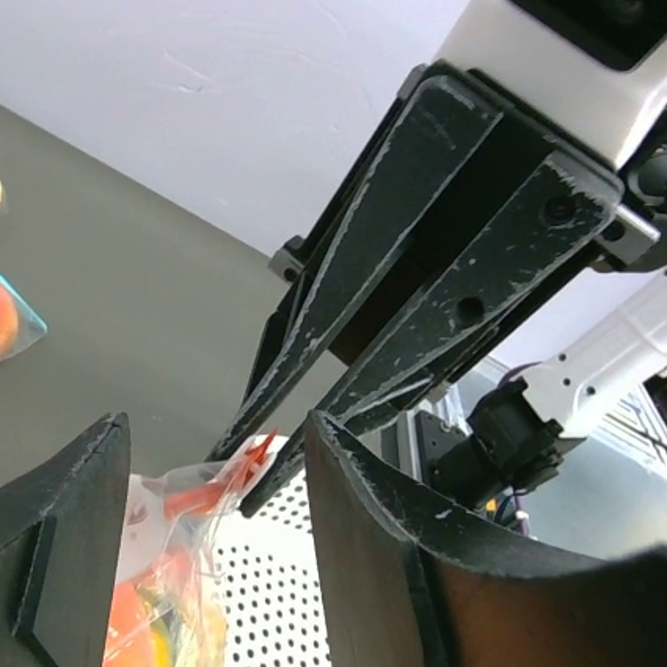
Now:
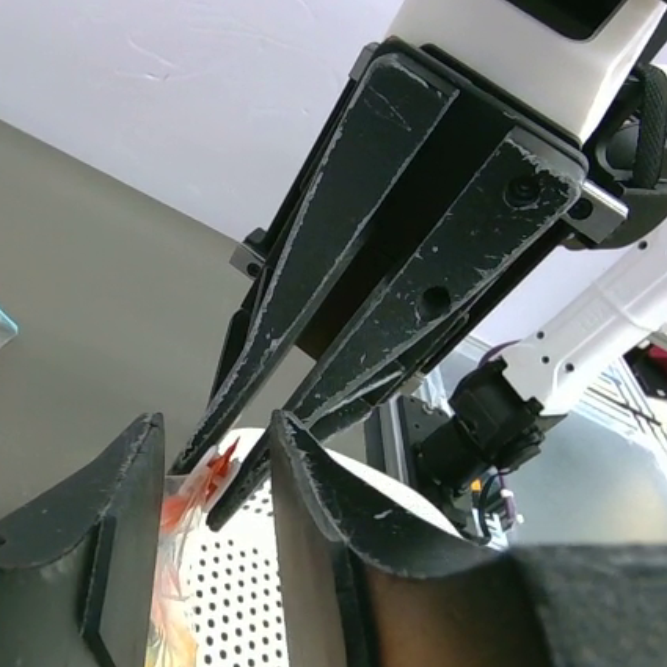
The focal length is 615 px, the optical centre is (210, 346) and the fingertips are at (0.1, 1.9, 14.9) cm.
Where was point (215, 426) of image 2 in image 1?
[254, 417]
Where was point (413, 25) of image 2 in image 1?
[461, 50]
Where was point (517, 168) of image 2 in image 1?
[554, 189]
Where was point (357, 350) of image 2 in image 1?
[392, 353]
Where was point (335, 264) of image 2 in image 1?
[375, 271]
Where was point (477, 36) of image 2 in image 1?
[523, 63]
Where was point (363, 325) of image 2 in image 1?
[399, 330]
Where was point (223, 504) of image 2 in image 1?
[258, 491]
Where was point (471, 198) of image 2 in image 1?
[509, 215]
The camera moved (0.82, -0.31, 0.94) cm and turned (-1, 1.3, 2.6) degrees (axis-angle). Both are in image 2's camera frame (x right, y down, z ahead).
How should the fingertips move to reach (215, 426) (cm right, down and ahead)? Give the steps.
In image 1: (254, 417)
Lens distortion: small
With the camera's turn undone = (254, 417) rotated by (1, -1.3, -2.6) degrees = (243, 404)
Parallax in x = 243 − 215 = 28 px
Pixels from centre = 243 − 210 = 33 px
Depth = (focal length × move right − pixels from centre × move ahead) ÷ parallax = (615 × 0.82 − 33 × 0.94) ÷ 28 = (504.3 − 31.02) ÷ 28 = 473.28 ÷ 28 = 16.9 cm
Right of the camera = (x − centre x) × depth ÷ focal length = (215 − 210) × 16.9 ÷ 615 = 0.1 cm
Down from the camera = (y − centre y) × depth ÷ focal length = (426 − 346) × 16.9 ÷ 615 = 2.2 cm
Offset = (right, down, depth) − fingertips = (0.1, 2.2, 16.9) − (0.1, 1.9, 14.9) = (0.0, 0.3, 2.0) cm
Is that point where the fingertips would close? maybe
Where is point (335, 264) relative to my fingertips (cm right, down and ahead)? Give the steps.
In image 1: (375, 271)
Lens distortion: small
With the camera's turn undone = (375, 271) rotated by (1, -1.3, -2.6) degrees = (357, 253)
Parallax in x = 357 − 335 = 22 px
Pixels from centre = 357 − 210 = 147 px
Depth = (focal length × move right − pixels from centre × move ahead) ÷ parallax = (615 × 0.82 − 147 × 0.94) ÷ 22 = (504.3 − 138.18) ÷ 22 = 366.12 ÷ 22 = 16.6 cm
Right of the camera = (x − centre x) × depth ÷ focal length = (335 − 210) × 16.6 ÷ 615 = 3.4 cm
Down from the camera = (y − centre y) × depth ÷ focal length = (264 − 346) × 16.6 ÷ 615 = -2.2 cm
Offset = (right, down, depth) − fingertips = (3.4, -2.2, 16.6) − (0.1, 1.9, 14.9) = (3.3, -4.1, 1.7) cm
Is that point where the fingertips would close? no
